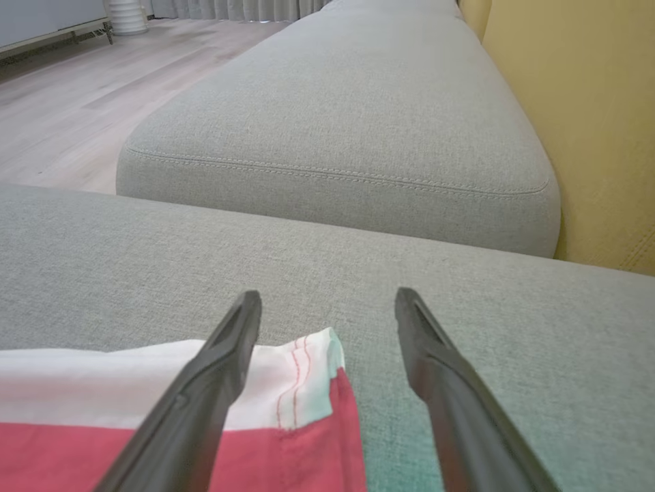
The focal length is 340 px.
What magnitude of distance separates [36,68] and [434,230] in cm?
275.9

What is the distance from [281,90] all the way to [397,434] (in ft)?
1.531

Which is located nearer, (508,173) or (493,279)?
(493,279)

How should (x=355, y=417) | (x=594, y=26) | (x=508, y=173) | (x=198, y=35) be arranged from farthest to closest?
(x=198, y=35) > (x=594, y=26) > (x=508, y=173) > (x=355, y=417)

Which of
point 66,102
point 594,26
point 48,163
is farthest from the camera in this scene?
point 66,102

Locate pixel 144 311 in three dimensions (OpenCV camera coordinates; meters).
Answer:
(-0.091, 0.033, 0.163)

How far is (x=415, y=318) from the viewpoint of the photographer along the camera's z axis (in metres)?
0.096

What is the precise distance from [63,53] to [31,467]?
3164mm

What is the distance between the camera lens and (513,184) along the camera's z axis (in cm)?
36.5

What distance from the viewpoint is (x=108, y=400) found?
0.375 ft

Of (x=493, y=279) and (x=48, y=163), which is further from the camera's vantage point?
(x=48, y=163)

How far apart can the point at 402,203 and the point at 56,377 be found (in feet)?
1.063

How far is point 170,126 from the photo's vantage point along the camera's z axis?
0.433 metres

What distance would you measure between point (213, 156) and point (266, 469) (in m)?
0.361

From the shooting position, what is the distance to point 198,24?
3.082 meters

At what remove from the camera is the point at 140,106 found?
1.496 metres

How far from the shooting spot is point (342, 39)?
0.742 m

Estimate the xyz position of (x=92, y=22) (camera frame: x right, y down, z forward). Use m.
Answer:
(-1.622, -1.544, 2.344)

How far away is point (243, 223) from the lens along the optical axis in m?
0.238

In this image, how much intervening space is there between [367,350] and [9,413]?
0.454 ft

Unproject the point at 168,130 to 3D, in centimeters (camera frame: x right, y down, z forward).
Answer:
(-19.8, -14.4, 42.7)

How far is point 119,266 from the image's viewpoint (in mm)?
192
